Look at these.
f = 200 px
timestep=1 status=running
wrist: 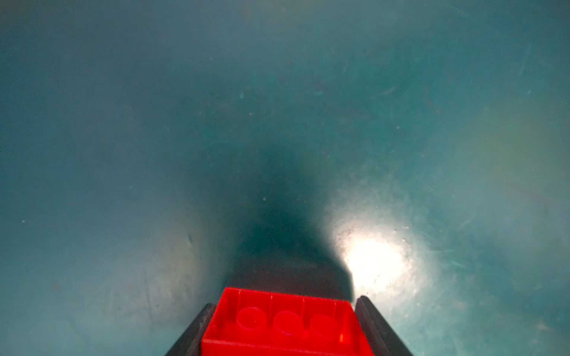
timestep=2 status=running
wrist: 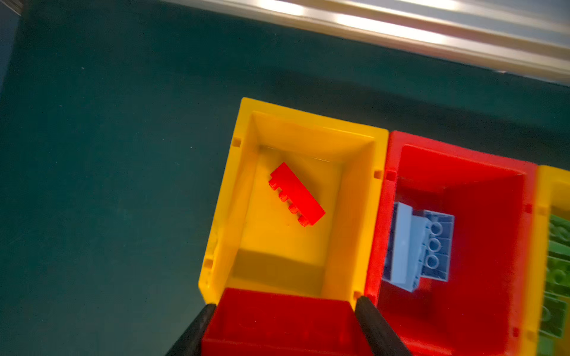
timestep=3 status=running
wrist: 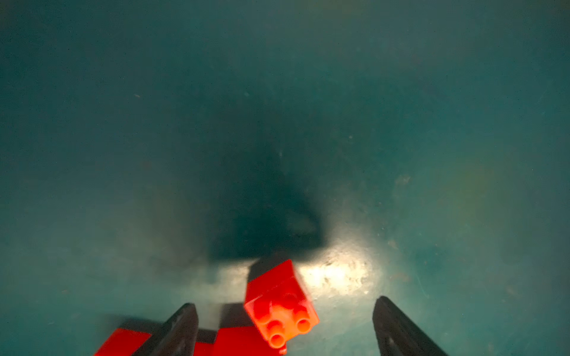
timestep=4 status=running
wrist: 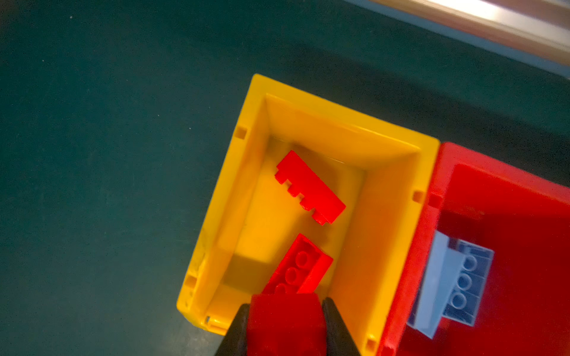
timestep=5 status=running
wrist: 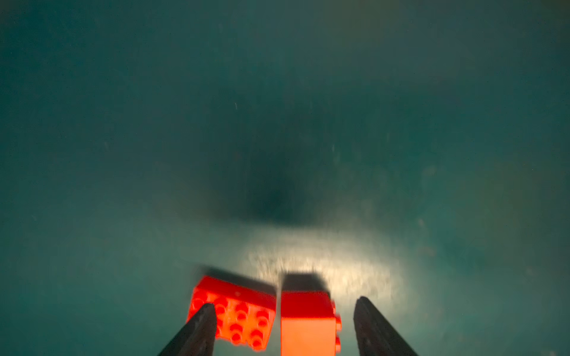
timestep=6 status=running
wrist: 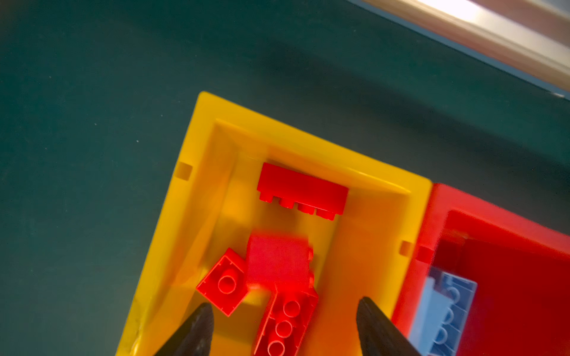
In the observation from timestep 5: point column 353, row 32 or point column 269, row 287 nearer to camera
point column 353, row 32
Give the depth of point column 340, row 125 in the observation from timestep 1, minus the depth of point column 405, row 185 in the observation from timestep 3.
-3.4 cm
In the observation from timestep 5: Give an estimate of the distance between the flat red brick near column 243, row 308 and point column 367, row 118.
about 16.2 cm
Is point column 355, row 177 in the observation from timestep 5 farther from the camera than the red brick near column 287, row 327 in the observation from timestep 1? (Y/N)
Y
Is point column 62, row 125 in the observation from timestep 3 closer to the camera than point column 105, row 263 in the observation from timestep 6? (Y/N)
Y
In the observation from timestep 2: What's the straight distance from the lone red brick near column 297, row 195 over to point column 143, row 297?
about 20.1 cm
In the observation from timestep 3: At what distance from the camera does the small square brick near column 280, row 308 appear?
about 10.6 cm
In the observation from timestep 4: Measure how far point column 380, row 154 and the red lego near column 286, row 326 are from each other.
about 12.6 cm
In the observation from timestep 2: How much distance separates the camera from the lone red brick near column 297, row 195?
about 20.6 cm
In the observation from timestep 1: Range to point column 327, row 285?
about 10.2 cm
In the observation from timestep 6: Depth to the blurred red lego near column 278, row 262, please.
about 12.7 cm
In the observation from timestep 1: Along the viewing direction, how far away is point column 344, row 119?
about 8.8 cm
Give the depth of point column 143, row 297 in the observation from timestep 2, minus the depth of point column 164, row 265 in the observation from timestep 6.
12.6 cm
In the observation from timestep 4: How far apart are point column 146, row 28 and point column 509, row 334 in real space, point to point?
about 41.4 cm
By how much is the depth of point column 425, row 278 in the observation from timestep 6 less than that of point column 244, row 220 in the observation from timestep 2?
11.7 cm
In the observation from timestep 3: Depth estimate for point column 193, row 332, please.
about 8.8 cm
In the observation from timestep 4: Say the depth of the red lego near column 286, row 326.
about 7.0 cm
